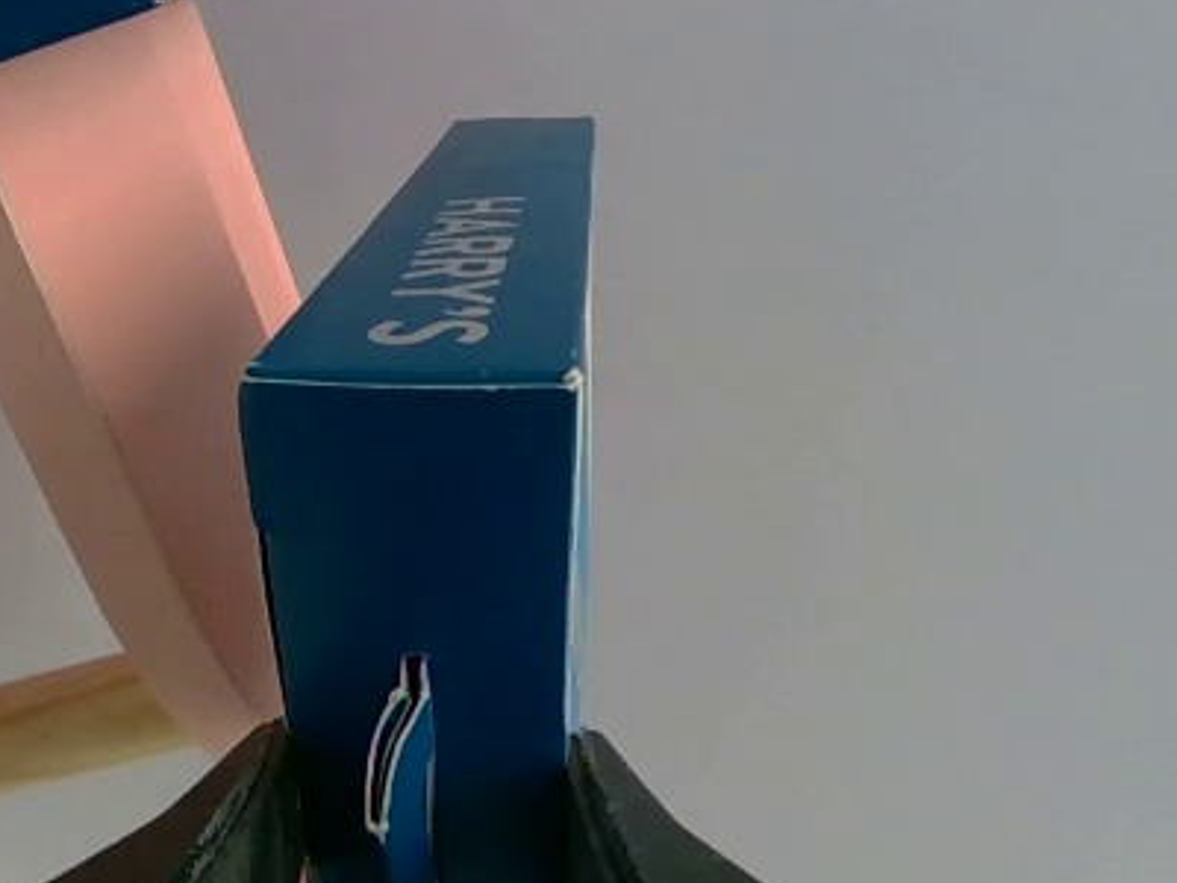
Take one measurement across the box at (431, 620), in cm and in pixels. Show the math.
Actual size ≈ 3.3 cm
Opposite edges: (270, 617), (579, 623)
Size in the image = √((579 - 270)² + (623 - 617)²) = 309 px
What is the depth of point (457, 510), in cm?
11.7
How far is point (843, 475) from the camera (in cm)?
46.5
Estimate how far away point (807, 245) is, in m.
0.42
